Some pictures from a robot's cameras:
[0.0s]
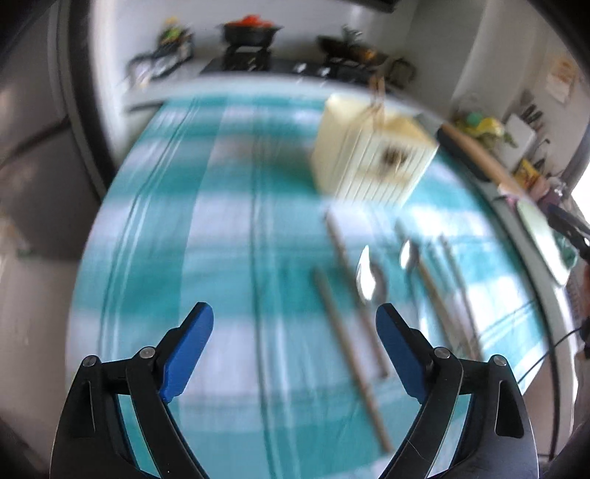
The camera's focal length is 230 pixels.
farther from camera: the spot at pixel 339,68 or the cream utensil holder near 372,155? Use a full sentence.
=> In this photo, of the spot at pixel 339,68 and the cream utensil holder near 372,155, the more distant one is the spot at pixel 339,68.
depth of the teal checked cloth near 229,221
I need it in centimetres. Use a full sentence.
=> The camera depth at the teal checked cloth near 229,221 is 28.3 centimeters.
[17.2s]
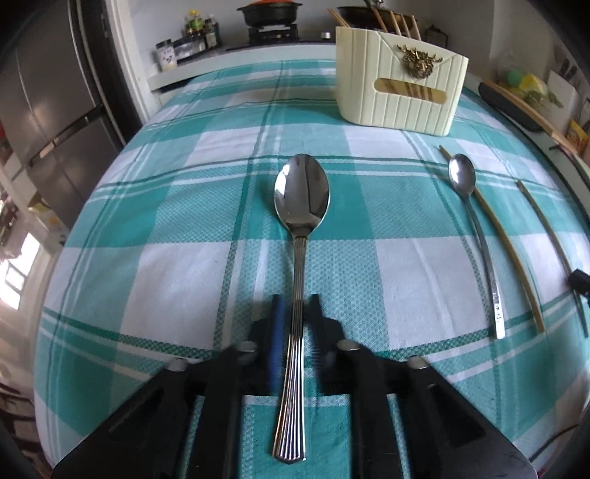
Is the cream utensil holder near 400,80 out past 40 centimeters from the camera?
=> no
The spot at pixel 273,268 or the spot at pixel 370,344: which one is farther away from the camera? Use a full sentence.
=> Between the spot at pixel 273,268 and the spot at pixel 370,344, the more distant from the lens is the spot at pixel 273,268.
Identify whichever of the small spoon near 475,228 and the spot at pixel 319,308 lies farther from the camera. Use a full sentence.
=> Between the spot at pixel 319,308 and the small spoon near 475,228, the one that lies farther from the camera is the small spoon near 475,228.
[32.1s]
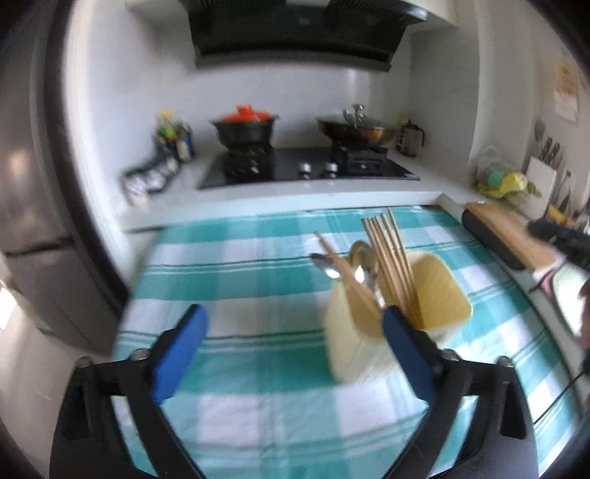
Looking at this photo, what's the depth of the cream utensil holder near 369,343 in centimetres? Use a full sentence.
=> Measured from the camera, the cream utensil holder near 369,343 is 18.9 centimeters away.
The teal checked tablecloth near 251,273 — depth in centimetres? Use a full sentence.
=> The distance between the camera and the teal checked tablecloth near 251,273 comes out to 43.7 centimeters.
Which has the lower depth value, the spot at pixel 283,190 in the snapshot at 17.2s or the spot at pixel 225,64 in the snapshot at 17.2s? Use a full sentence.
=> In the depth comparison of the spot at pixel 283,190 in the snapshot at 17.2s and the spot at pixel 225,64 in the snapshot at 17.2s, the closer one is the spot at pixel 283,190 in the snapshot at 17.2s.
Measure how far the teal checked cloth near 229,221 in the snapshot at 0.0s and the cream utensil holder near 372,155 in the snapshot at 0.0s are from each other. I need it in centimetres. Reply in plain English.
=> Straight-line distance, the teal checked cloth near 229,221 in the snapshot at 0.0s to the cream utensil holder near 372,155 in the snapshot at 0.0s: 20.5 centimeters.
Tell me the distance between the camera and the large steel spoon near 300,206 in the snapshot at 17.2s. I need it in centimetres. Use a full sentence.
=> The distance between the camera and the large steel spoon near 300,206 in the snapshot at 17.2s comes out to 16.0 centimeters.
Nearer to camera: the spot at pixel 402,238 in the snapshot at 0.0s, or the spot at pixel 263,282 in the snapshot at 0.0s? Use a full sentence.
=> Comparing how far the spot at pixel 402,238 in the snapshot at 0.0s and the spot at pixel 263,282 in the snapshot at 0.0s are from the camera, the nearer is the spot at pixel 263,282 in the snapshot at 0.0s.
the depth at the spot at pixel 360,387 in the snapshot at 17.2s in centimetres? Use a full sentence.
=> The estimated depth of the spot at pixel 360,387 in the snapshot at 17.2s from the camera is 5.5 centimeters.
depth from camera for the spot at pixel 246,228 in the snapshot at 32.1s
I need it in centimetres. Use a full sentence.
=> Measured from the camera, the spot at pixel 246,228 in the snapshot at 32.1s is 55.9 centimeters away.
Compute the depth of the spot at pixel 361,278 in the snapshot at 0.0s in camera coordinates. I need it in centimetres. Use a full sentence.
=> The distance between the lens and the spot at pixel 361,278 in the snapshot at 0.0s is 24.9 centimeters.
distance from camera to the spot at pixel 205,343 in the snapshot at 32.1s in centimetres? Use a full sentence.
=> From the lens, the spot at pixel 205,343 in the snapshot at 32.1s is about 30.9 centimeters away.
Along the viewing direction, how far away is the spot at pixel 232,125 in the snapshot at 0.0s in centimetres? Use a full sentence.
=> From where the picture was taken, the spot at pixel 232,125 in the snapshot at 0.0s is about 43.7 centimeters away.
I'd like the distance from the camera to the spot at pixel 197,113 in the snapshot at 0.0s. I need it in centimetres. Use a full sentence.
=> The z-distance from the camera to the spot at pixel 197,113 in the snapshot at 0.0s is 46.1 centimeters.
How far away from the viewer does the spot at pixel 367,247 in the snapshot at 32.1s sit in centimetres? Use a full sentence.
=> The range from the camera to the spot at pixel 367,247 in the snapshot at 32.1s is 27.0 centimeters.
